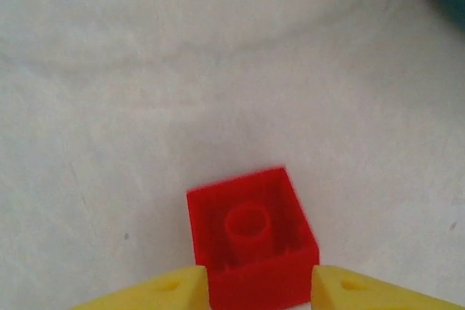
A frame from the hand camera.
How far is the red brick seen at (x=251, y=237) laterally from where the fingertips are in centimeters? 0.2 centimetres left, more or less.
